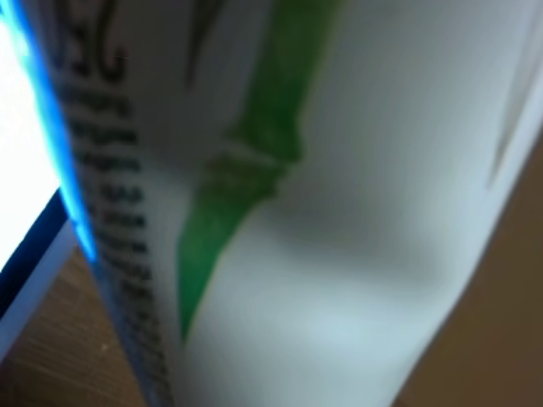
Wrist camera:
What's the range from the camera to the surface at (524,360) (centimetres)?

That's 34.9 cm.

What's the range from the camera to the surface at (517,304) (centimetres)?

That's 29.3 cm.

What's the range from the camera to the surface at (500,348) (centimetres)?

That's 34.2 cm.

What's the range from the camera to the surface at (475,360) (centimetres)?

That's 36.3 cm.

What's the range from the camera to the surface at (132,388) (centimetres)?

That's 20.8 cm.

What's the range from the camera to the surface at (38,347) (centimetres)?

That's 17.7 cm.

